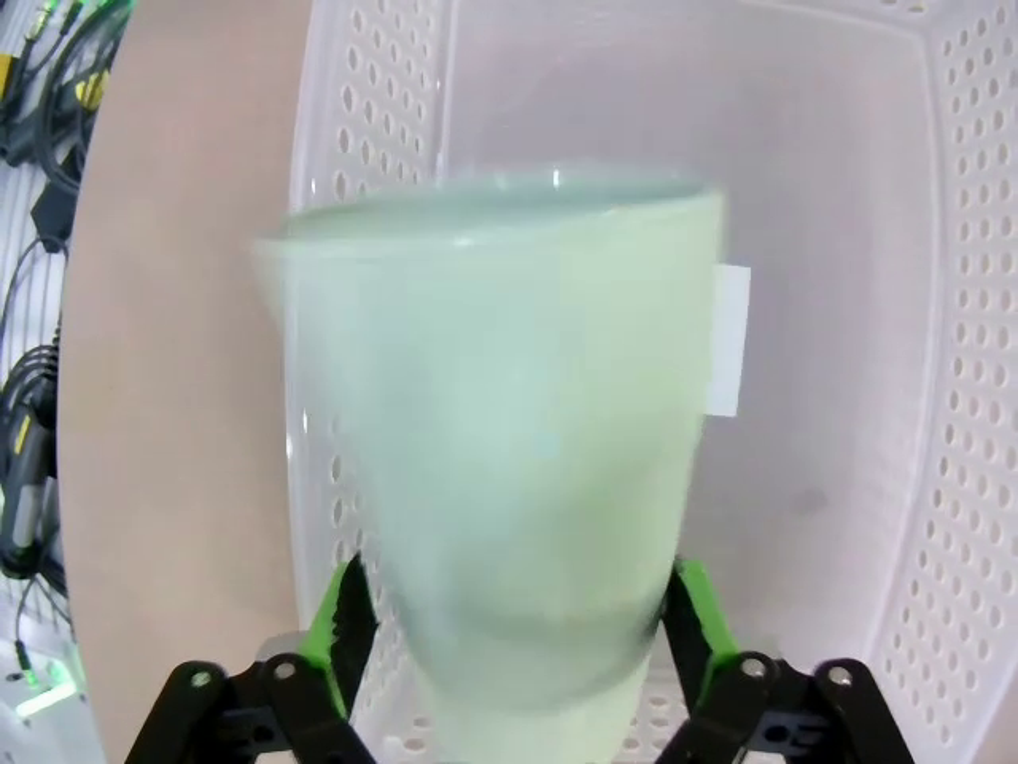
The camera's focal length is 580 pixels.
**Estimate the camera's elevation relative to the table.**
0.197m.

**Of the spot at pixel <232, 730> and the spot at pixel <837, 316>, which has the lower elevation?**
The spot at pixel <837, 316>.

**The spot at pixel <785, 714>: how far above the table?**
0.108m.

